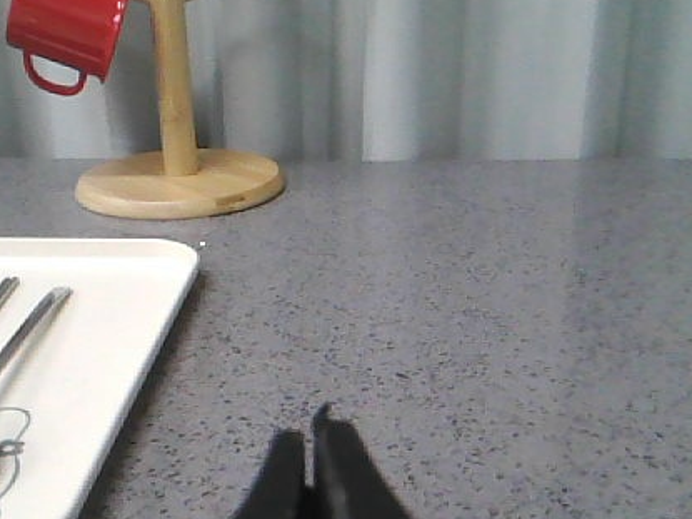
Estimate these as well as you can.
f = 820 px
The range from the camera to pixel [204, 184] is 0.564 meters.
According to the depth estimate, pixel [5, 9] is 0.664 meters from the camera.
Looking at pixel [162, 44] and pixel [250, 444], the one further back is pixel [162, 44].
